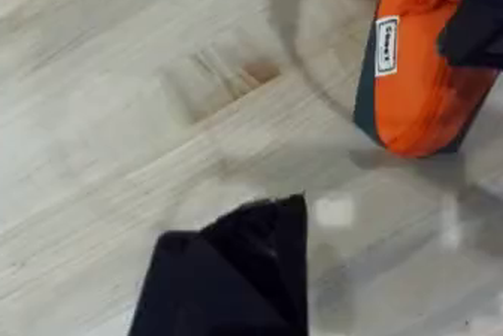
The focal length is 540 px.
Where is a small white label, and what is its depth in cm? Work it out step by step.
Location: (388, 24)
Edge pixels: (386, 18), (386, 75)
Apparent size = 75 − 18 = 57 px
Actual size ≈ 3.7 cm
Depth = focal length × actual size / apparent size = 540 × 3.7 / 57 = 35.1 cm
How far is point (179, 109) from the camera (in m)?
0.389
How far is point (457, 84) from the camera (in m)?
0.307
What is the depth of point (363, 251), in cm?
38.2
